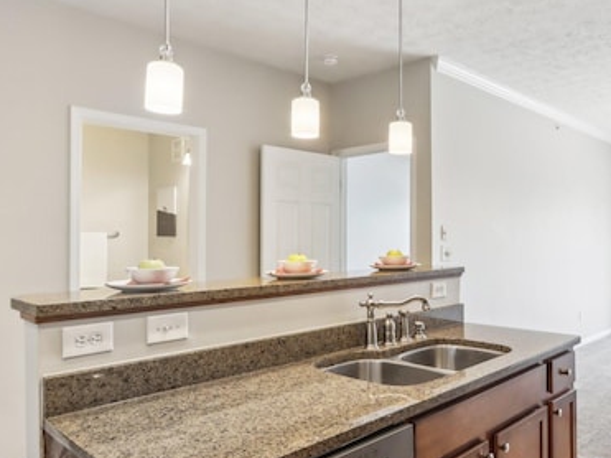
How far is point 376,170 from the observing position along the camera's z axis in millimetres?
5007

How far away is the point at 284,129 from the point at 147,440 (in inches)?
129

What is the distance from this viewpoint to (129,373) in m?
1.57

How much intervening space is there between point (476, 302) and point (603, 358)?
216 centimetres

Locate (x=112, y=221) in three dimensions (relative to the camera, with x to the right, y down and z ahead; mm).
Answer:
(-1882, -74, 5449)

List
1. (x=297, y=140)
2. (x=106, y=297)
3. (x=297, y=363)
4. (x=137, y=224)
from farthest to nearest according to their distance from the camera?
1. (x=137, y=224)
2. (x=297, y=140)
3. (x=297, y=363)
4. (x=106, y=297)

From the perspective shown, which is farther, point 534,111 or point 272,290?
point 534,111

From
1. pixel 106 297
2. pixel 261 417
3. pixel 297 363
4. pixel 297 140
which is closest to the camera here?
pixel 261 417

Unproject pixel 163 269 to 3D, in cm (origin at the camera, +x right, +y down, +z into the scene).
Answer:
(-45, 13, 176)

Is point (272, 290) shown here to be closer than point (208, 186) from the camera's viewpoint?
Yes

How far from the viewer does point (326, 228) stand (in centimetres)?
436

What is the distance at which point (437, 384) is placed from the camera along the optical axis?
157 centimetres

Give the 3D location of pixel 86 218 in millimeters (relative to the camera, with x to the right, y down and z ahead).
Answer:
(-2097, -105, 5369)

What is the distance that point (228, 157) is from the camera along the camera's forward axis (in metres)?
3.92

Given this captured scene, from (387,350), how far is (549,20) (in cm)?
242

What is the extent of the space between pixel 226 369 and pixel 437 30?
104 inches

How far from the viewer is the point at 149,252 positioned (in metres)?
5.60

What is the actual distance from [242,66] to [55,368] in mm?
3036

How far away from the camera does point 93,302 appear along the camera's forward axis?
153 cm

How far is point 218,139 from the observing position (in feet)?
12.7

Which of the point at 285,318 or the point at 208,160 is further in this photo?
the point at 208,160

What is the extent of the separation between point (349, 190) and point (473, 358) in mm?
2699

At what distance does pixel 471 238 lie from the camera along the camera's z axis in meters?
4.12
